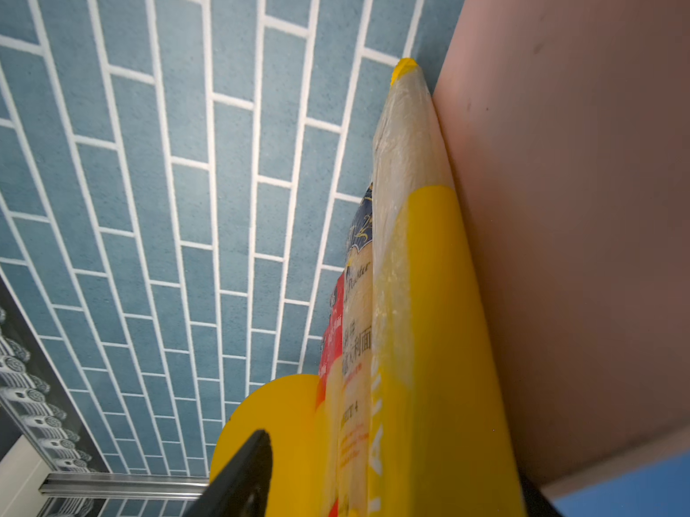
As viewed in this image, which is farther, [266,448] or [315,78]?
[315,78]

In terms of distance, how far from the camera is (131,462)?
652mm

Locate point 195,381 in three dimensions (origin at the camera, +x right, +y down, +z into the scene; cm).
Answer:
(-24.4, 19.1, 50.5)

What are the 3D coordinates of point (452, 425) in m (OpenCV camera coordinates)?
(0.026, 0.038, 0.069)

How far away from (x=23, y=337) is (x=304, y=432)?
412 mm

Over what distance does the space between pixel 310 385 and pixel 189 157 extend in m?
0.298

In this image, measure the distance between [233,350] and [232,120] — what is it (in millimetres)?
313

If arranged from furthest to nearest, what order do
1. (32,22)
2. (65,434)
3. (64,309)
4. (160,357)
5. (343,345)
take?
(65,434), (160,357), (64,309), (32,22), (343,345)

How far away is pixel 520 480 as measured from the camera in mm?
64

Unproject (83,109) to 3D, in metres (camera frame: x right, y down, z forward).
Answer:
(-0.232, -0.124, 0.289)

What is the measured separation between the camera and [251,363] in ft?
1.582

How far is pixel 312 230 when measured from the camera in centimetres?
35.5

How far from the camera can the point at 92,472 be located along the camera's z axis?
0.667m

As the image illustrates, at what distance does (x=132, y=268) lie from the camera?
14.99 inches

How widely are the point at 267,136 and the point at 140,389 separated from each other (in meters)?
0.463

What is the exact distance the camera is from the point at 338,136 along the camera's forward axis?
301 millimetres

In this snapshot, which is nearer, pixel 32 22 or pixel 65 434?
pixel 32 22

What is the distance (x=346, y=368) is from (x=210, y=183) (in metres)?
0.239

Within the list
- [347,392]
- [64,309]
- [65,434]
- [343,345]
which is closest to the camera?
[347,392]

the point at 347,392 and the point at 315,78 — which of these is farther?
the point at 315,78

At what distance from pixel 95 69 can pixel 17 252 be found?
0.236 m

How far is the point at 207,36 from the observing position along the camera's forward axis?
261 millimetres

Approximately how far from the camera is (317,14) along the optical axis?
25.2 centimetres
